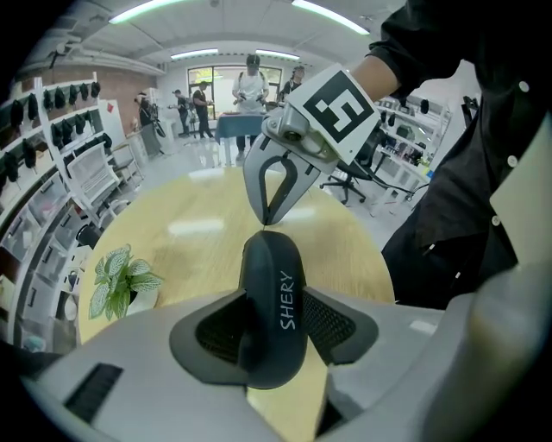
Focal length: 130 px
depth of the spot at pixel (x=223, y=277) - 16.3 centimetres
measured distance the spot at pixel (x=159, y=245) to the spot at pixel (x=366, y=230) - 40.2 centimetres
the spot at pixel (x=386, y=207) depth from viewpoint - 167.4 centimetres
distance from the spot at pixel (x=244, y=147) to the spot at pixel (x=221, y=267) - 263.5 centimetres
